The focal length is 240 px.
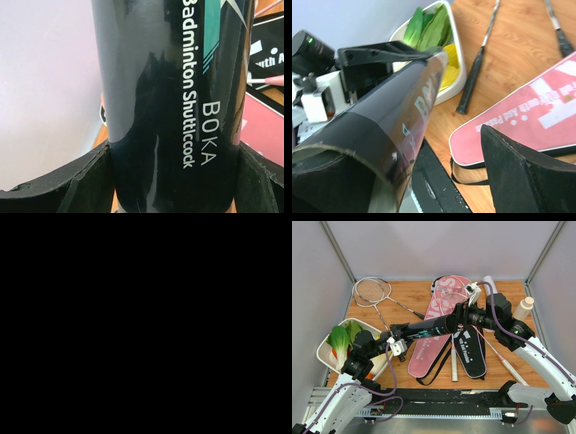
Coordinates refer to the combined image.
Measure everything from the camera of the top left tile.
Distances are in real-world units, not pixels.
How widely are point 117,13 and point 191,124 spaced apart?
0.170 feet

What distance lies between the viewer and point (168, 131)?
9.8cm

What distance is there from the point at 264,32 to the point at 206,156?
422 mm

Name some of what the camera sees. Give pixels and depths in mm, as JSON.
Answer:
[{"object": "tube", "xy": [171, 90], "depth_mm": 93}]

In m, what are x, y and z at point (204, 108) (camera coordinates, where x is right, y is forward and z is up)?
(0.026, 0.094, -0.001)

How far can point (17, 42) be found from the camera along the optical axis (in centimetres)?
61.4

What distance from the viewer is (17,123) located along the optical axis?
61.5cm

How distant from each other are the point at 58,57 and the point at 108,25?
0.61 meters

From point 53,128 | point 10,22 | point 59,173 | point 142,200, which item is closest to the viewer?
point 59,173

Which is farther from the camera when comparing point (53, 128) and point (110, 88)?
point (53, 128)

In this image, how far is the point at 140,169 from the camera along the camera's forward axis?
10.9 cm

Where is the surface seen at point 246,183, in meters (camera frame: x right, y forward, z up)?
(0.050, 0.107, -0.037)

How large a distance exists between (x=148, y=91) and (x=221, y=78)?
0.03m

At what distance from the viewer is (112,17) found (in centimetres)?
9.5

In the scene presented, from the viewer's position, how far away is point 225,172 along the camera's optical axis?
0.11 meters

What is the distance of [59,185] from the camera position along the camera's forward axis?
0.08m

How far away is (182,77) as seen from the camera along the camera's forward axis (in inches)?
3.57
